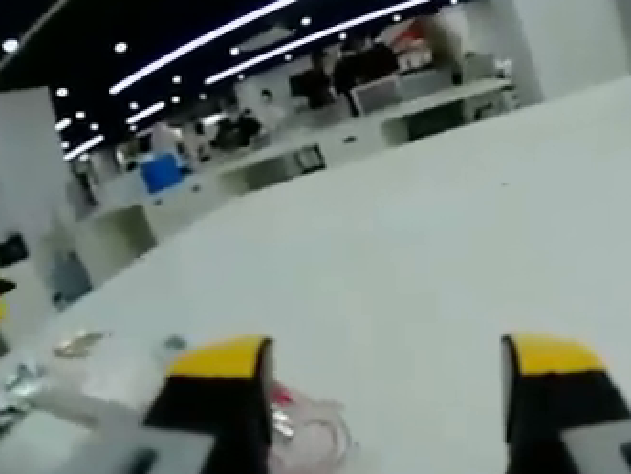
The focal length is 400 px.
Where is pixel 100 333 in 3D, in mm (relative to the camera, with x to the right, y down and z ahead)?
(-292, 139, 477)

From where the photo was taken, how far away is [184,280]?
60.0 centimetres

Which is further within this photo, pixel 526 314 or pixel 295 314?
pixel 295 314

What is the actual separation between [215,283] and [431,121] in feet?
7.871

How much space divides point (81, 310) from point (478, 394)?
66.3 cm

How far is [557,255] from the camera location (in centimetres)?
27.0

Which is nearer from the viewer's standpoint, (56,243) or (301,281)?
(301,281)

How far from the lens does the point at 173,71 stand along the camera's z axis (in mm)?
4765

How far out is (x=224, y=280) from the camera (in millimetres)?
530

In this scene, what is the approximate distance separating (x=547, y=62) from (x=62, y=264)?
426.9cm

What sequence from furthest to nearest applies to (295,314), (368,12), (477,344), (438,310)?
(368,12) → (295,314) → (438,310) → (477,344)

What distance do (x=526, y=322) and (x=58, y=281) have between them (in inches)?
160.26

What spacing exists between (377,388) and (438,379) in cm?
3.6

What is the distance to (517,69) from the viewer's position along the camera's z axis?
2187 mm

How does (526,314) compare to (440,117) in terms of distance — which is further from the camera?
(440,117)

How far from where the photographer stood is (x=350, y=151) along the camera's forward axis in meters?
2.302

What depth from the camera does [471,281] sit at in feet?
0.962

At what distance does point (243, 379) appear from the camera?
9.4 centimetres

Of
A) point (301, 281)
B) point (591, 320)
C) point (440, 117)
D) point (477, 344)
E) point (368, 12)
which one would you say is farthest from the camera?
point (368, 12)

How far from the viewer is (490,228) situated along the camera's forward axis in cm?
37.5

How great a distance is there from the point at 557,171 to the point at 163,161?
2841 mm

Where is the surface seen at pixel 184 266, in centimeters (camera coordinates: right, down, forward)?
(-22.9, 5.7, 67.7)

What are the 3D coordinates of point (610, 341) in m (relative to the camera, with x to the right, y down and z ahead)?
(0.149, 0.063, 0.165)
